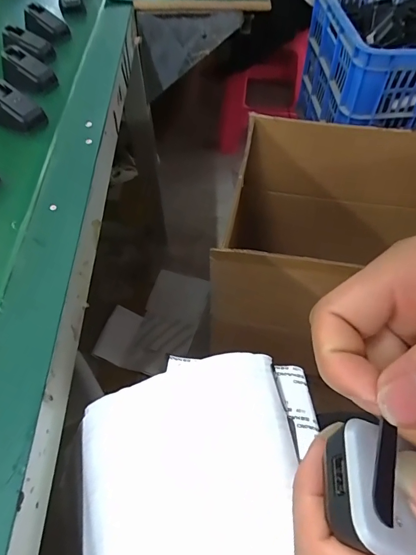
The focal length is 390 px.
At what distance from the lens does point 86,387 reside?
1004 mm

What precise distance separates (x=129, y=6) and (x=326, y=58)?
16.77 inches

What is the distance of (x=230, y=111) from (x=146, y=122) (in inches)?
34.69

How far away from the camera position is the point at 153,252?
1217mm

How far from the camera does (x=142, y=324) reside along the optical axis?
1114 mm

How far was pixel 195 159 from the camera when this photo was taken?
1.719 meters

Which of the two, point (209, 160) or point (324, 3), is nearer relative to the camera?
point (324, 3)

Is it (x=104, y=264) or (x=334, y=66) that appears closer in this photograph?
(x=334, y=66)

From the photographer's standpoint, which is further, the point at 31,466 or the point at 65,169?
the point at 65,169

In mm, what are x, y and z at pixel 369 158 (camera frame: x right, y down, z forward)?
(314, -232, 769)

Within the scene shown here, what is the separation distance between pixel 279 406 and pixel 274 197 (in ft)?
2.234

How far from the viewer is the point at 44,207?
1.264 feet

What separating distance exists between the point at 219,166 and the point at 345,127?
902 mm

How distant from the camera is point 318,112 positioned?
912 millimetres

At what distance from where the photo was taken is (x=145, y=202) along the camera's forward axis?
1.512 meters

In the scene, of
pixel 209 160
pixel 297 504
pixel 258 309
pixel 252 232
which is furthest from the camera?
pixel 209 160

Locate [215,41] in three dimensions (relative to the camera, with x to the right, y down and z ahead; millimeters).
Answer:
(15, -471, 791)

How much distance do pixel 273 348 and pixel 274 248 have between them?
33.8 cm

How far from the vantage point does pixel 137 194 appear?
150.9 cm

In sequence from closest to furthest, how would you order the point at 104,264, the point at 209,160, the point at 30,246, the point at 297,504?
the point at 297,504
the point at 30,246
the point at 104,264
the point at 209,160

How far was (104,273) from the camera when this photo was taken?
3.790 feet

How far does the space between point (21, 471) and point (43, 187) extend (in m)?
0.272

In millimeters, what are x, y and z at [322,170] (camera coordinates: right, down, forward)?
(237, -221, 818)
